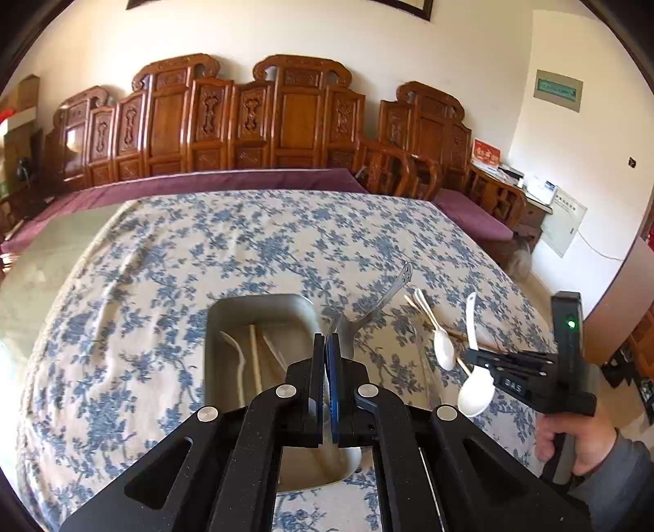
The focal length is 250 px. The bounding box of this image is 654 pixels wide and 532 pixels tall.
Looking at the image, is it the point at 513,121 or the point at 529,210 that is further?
the point at 513,121

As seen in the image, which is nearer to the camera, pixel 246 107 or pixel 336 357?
pixel 336 357

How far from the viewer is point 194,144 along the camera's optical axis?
3.376 feet

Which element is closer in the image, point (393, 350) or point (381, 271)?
point (393, 350)

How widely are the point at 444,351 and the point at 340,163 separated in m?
1.215

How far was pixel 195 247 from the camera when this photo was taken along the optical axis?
0.420 metres

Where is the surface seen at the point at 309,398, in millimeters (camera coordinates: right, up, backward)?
(-6, -40, -77)

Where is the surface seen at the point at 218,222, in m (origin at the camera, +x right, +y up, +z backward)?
(-0.235, 0.122, -0.500)

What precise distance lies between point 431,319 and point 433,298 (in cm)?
6.5

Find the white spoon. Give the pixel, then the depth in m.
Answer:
(473, 388), 0.240 m

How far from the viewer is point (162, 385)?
0.730 feet

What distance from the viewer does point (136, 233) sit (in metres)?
0.430

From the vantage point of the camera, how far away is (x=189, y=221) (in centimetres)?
48.9

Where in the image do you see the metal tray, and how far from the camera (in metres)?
(261, 304), 0.291 metres

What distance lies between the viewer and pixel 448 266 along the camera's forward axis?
500 millimetres

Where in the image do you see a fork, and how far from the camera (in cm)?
(241, 359), 26.9 cm

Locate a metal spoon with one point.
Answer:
[370,313]

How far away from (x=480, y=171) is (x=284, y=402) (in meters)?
1.738

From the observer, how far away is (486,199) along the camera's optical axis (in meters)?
1.271

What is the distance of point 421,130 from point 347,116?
18.84 inches

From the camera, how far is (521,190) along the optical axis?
100.3 centimetres

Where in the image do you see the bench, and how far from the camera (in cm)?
(225, 180), 99.9 cm
